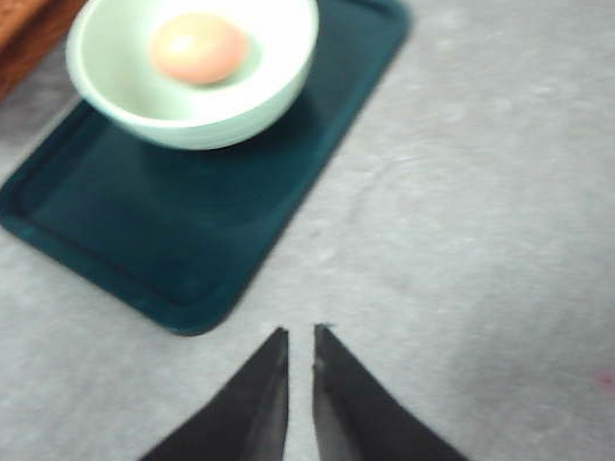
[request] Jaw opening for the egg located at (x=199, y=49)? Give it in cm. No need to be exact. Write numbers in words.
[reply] six centimetres
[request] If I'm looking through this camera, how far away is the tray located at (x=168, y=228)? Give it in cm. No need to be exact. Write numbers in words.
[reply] thirty centimetres
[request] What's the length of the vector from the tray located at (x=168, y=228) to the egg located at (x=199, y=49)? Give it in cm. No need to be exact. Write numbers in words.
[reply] eleven centimetres
